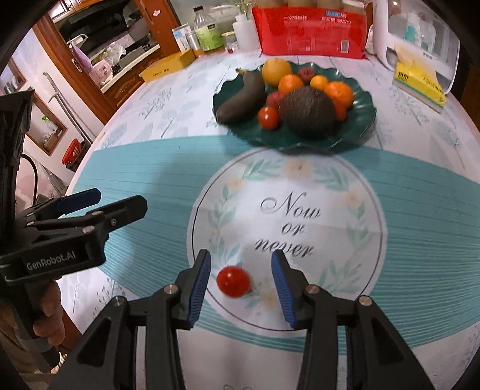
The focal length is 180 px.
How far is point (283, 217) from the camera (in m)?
0.171
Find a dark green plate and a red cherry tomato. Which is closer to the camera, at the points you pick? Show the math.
Dark green plate: pixel (362, 115), depth ≈ 18.1 cm
Red cherry tomato: pixel (232, 279), depth ≈ 13.6 cm
Depths: 13.6 < 18.1
Closer to the camera: red cherry tomato
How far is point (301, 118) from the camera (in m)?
0.164
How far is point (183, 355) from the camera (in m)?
0.131
